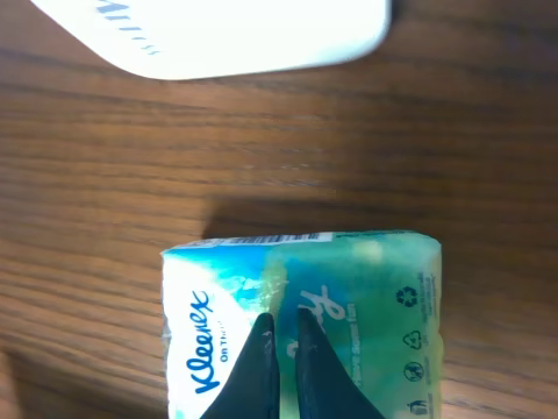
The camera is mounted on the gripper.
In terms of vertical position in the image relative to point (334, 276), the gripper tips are further down.
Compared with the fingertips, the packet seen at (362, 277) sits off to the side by 2 centimeters to the right.
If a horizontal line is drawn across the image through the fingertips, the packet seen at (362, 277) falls above it.
